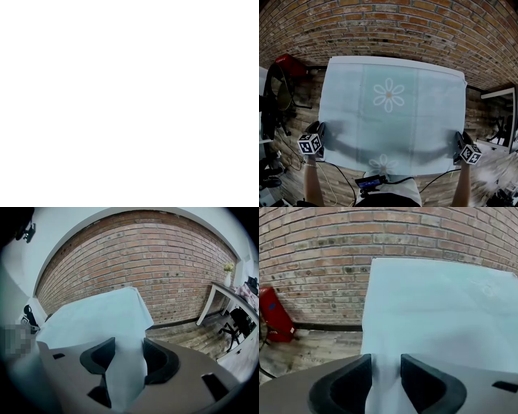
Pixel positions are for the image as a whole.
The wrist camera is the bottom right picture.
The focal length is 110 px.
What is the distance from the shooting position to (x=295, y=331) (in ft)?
2.951

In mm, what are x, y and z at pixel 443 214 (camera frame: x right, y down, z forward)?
(298, -507, 413)

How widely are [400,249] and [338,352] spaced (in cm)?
91.5

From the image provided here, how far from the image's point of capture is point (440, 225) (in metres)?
0.455

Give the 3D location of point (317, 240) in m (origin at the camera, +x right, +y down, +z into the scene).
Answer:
(-0.395, -0.386, 0.456)

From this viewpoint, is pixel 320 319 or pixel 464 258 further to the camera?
pixel 320 319

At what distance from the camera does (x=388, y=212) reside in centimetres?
41.0

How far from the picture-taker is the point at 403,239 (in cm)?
50.9

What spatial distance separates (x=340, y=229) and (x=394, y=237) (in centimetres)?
29.2

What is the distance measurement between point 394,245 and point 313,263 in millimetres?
503

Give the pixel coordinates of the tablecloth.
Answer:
(460,319)

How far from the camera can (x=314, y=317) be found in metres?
0.864

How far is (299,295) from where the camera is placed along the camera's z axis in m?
0.691

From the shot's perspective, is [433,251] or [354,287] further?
[354,287]

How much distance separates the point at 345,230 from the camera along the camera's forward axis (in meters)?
0.447

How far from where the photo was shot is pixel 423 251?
56.0 centimetres

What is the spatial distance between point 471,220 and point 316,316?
135.4 cm

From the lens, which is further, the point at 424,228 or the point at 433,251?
the point at 433,251
